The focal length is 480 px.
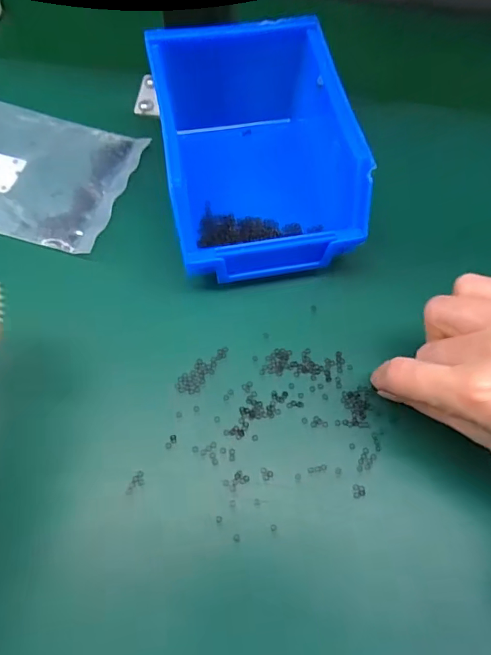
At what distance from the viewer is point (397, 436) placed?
26.2 cm

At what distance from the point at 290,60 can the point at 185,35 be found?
0.226ft

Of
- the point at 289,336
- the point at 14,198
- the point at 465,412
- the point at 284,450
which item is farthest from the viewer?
the point at 14,198

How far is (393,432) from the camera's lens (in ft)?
0.86

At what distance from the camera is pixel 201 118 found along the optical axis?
0.33 metres

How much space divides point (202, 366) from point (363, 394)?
9.3cm

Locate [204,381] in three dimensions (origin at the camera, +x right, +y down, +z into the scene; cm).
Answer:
(-2.3, 3.1, 27.1)

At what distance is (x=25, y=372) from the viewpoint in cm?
31.0

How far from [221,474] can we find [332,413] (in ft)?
0.23

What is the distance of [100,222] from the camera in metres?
0.30

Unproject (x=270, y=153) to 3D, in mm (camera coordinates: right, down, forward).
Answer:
(17, -120, 332)

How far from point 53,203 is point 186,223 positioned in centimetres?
9.0

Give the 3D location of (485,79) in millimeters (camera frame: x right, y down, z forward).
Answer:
(219, -227, 437)

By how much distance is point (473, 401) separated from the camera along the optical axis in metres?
0.19

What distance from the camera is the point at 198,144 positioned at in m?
0.33

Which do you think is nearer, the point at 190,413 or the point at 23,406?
the point at 190,413

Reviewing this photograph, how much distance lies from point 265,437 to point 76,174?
0.21m

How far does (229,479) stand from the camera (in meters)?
0.25

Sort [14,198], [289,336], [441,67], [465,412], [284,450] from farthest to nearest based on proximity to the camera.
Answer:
1. [441,67]
2. [14,198]
3. [289,336]
4. [284,450]
5. [465,412]

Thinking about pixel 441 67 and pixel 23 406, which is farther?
pixel 441 67

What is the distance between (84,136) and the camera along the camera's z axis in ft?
1.10

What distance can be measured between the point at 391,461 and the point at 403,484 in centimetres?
1.3

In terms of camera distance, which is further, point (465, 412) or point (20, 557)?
point (20, 557)
